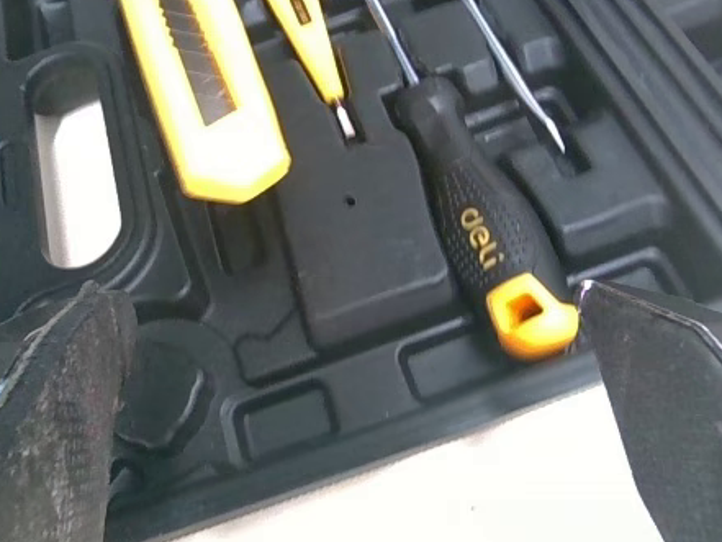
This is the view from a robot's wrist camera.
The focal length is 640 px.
Q: whether the point at (428, 108) is farther from the viewer than the point at (311, 464)
Yes or no?
A: Yes
Q: Say how far the point at (182, 259) is from the point at (428, 108). Give it in centimeters. Digits only.
A: 8.4
Q: what is distance of the point at (269, 441) to the camera
Give it in centimeters. Digits only.
A: 16.7
Q: If I'm looking through this camera, how far away is the point at (180, 13), in centimeters? Digits only.
A: 16.8
Q: Give the depth of the point at (182, 259) relative to the camera. Give it in centimeters. Digits only.
A: 18.3
Q: What is the distance between the point at (180, 13) and the point at (269, 441), measured point to point, in centimeters? Digits only.
A: 11.6
Q: depth of the point at (611, 125)
Give it in centimeters. Digits only.
A: 17.8
